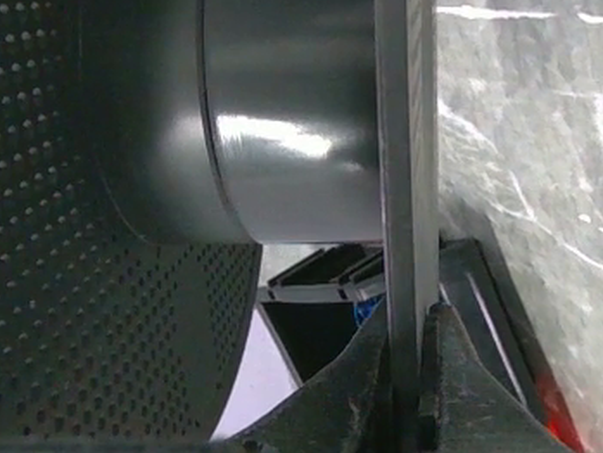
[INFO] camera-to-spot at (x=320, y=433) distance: 8.3 centimeters
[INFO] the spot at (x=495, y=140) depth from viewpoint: 37.9 centimeters
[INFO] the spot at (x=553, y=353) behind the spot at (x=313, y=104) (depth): 26.3 centimeters
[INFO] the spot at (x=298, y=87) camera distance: 15.6 centimeters
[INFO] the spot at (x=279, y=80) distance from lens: 15.7 centimeters
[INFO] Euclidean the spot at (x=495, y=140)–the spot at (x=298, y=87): 24.5 centimeters
